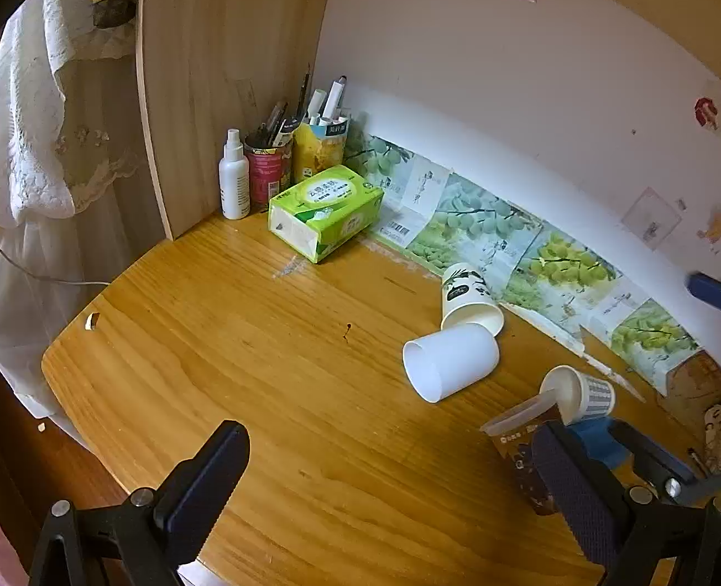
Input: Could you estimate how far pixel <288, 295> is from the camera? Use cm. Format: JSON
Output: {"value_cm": 38.6}
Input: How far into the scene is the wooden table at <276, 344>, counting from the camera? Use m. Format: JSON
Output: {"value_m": 0.343}
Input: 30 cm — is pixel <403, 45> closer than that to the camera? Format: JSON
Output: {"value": false}
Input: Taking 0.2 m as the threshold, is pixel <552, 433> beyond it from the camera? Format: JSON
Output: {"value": false}
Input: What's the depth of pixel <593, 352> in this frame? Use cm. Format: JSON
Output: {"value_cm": 41.1}
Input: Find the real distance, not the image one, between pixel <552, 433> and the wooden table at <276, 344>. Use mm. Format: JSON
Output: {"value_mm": 297}
